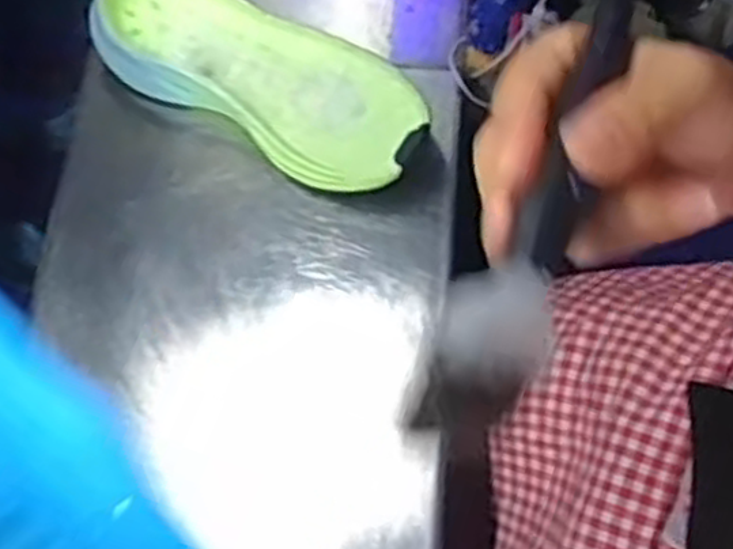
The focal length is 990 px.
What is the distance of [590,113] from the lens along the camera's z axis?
0.25 m

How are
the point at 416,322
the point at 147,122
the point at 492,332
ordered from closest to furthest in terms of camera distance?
the point at 492,332 → the point at 416,322 → the point at 147,122

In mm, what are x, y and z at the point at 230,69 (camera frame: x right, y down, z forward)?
(-82, -128, 631)

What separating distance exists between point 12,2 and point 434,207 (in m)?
0.37

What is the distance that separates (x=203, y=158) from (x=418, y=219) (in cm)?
14.0

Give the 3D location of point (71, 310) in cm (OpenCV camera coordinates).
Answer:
(-16.7, 1.9, 61.8)

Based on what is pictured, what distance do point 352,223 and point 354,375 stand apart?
0.09m

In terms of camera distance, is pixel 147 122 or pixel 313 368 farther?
pixel 147 122

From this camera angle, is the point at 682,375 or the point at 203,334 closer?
the point at 682,375

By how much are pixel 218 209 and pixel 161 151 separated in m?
0.06

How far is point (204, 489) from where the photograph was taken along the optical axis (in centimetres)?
57.3

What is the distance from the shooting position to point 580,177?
248 millimetres

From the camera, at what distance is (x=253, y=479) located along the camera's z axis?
579mm

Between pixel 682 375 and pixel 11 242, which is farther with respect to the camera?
pixel 11 242

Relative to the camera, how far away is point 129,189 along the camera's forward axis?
0.64 m

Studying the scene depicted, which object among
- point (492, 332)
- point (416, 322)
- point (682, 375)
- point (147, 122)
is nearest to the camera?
point (492, 332)

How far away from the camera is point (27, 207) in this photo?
693mm

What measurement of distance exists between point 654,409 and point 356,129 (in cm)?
24.1

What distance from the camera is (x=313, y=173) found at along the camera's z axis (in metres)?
0.60

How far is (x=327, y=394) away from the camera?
0.59 m

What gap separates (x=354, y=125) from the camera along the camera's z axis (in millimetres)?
606

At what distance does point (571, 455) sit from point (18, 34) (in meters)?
0.50

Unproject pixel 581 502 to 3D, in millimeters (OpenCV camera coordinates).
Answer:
(120, 126, 548)
